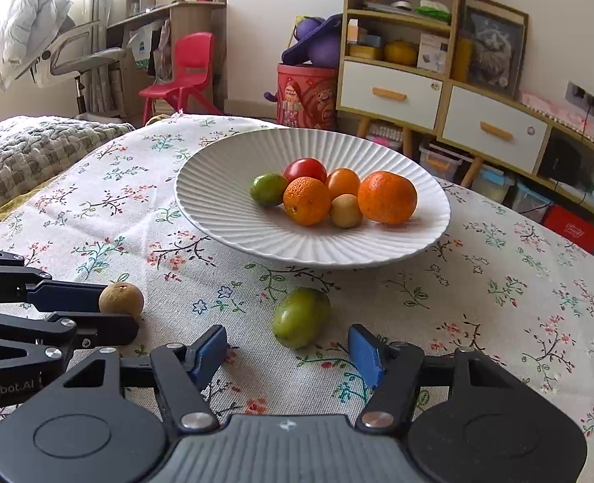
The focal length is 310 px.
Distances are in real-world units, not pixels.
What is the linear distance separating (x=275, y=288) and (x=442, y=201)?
142 mm

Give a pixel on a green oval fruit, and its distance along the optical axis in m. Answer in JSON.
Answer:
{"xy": [300, 317], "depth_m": 0.147}

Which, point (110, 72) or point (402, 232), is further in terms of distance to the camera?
point (110, 72)

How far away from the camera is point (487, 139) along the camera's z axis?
2.764 feet

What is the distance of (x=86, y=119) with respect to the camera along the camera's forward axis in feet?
4.378

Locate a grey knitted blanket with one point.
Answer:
(22,152)

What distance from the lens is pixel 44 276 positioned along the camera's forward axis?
125 mm

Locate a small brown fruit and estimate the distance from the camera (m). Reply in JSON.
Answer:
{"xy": [121, 300], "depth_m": 0.145}

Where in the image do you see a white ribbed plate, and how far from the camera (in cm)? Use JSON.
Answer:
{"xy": [215, 202], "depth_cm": 21.2}

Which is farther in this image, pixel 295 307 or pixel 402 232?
pixel 402 232

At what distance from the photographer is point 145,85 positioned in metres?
1.639

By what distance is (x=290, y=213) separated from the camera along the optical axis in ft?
0.739

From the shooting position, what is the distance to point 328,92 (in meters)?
1.103

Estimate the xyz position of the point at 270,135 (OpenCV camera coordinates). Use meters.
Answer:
(-0.026, -0.108, 0.297)

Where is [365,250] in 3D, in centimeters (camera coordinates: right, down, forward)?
(4.1, 0.5, 17.8)

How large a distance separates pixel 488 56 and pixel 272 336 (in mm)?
1275

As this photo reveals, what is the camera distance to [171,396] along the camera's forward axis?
6.0 cm

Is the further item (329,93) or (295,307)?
(329,93)

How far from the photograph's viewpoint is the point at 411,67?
0.881 m

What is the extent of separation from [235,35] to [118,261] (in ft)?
5.294

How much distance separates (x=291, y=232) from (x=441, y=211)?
4.41 inches
